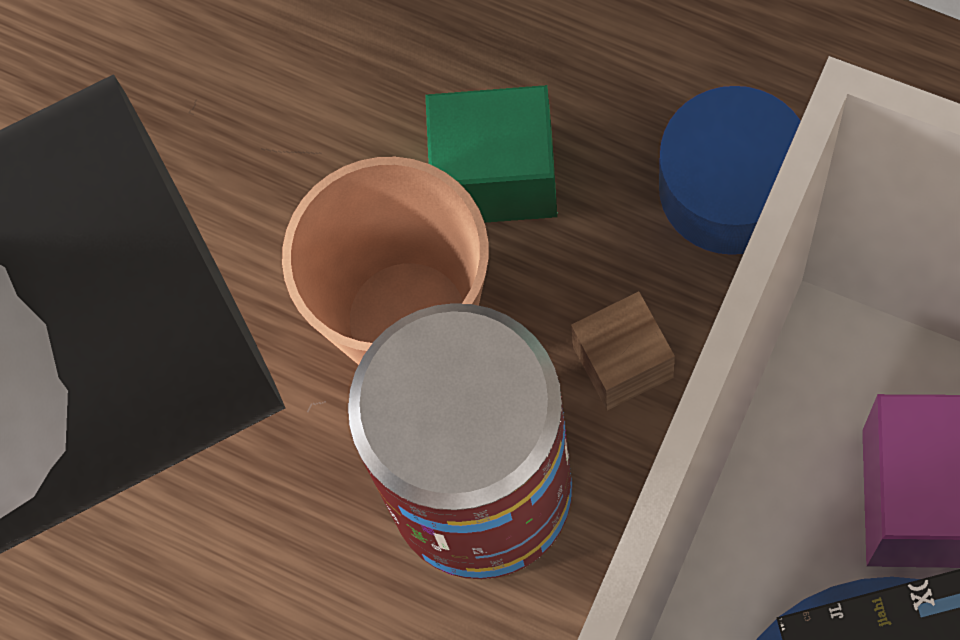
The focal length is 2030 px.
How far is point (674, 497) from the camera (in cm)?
55.8
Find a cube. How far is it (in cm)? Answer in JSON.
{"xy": [623, 350], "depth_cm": 72.1}
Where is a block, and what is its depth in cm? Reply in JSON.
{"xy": [496, 149], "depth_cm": 73.2}
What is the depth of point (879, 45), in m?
0.78
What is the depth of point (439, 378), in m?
0.62
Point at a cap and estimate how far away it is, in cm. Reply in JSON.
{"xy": [723, 164], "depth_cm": 73.6}
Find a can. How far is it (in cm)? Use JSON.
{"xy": [464, 438], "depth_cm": 61.7}
